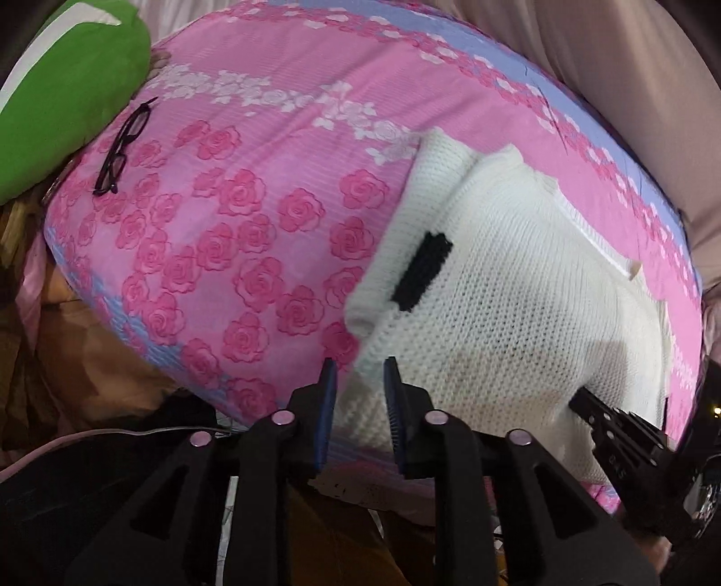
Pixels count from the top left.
Looking at this photo, is the sweater seen at (518, 288) farther from the camera than the bed seen at (252, 235)? (yes/no) no
nearer the camera? the surface at (521, 353) or the surface at (239, 286) the surface at (521, 353)
Give me the range from the camera to the surface at (205, 214). ~175 mm
If I'm looking through this camera, how far away is the surface at (338, 212)? ~193 mm
Work out how far the surface at (338, 212) is from the sweater seen at (518, 288). ~133 mm
what depth is the surface at (192, 256) at ~167 mm
